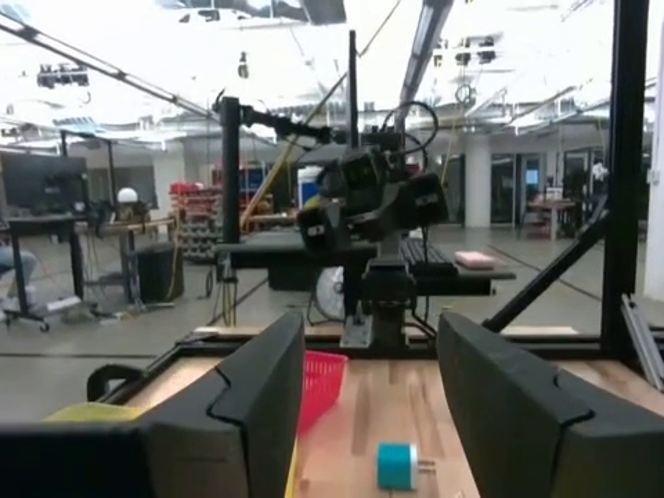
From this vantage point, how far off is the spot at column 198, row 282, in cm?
393.9

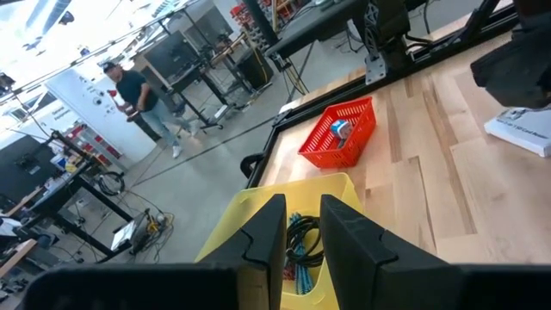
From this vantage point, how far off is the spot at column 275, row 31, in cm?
106.2

